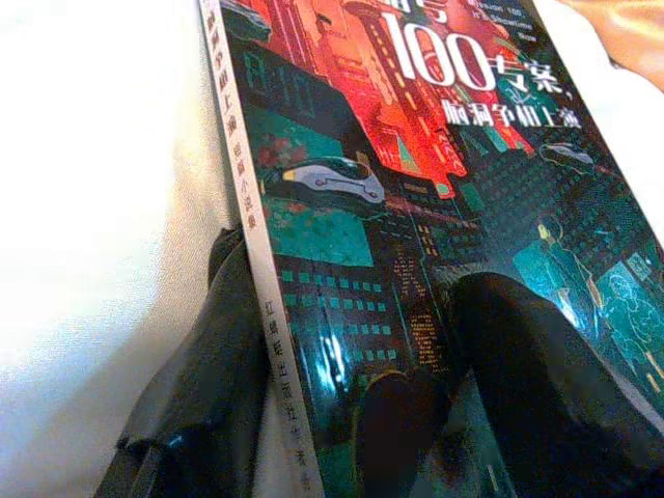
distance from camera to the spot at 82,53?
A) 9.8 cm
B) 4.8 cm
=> A)
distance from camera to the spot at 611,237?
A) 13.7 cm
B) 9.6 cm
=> A)
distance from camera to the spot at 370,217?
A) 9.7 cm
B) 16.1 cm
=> A)
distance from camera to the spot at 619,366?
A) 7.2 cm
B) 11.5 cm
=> B)
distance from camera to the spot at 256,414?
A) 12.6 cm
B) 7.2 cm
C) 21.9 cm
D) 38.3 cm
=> B)
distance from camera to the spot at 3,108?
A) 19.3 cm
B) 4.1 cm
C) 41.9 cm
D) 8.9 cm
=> D)
